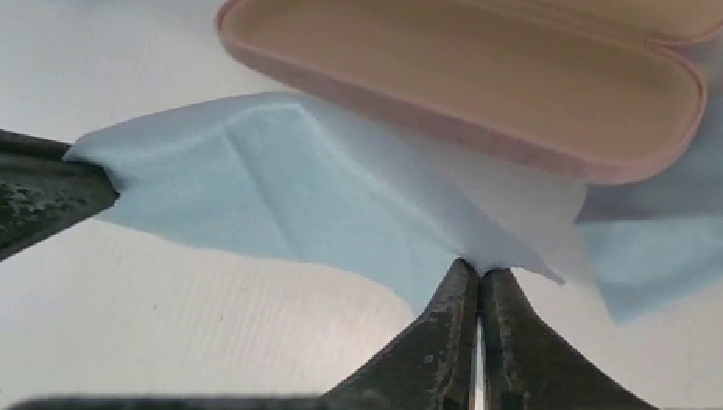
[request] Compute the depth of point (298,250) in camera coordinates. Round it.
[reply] The camera is 19cm from point (298,250).
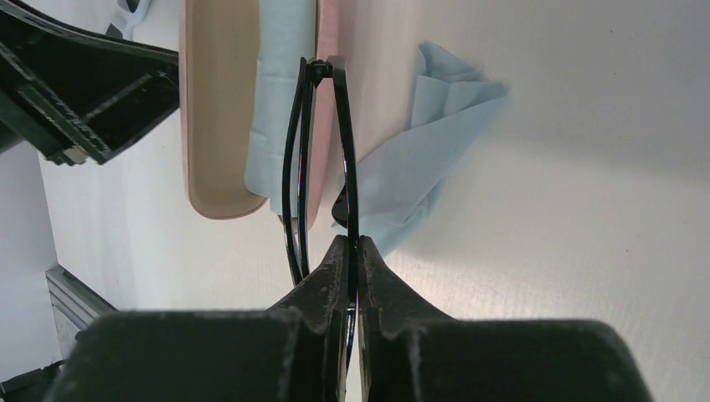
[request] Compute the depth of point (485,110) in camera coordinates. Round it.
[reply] The camera is 18cm from point (485,110).
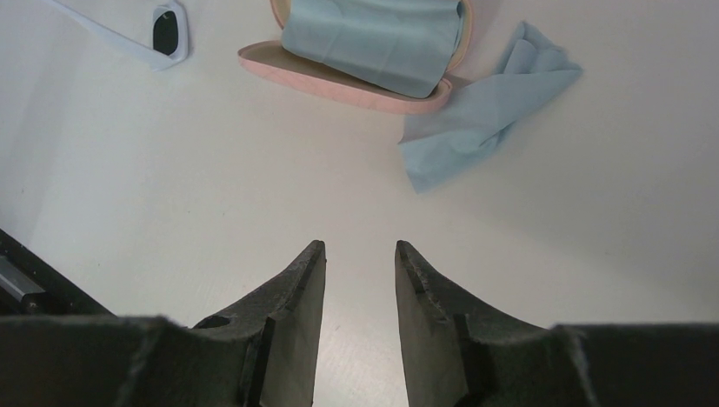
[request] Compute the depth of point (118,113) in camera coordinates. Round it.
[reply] The camera is 37cm from point (118,113).
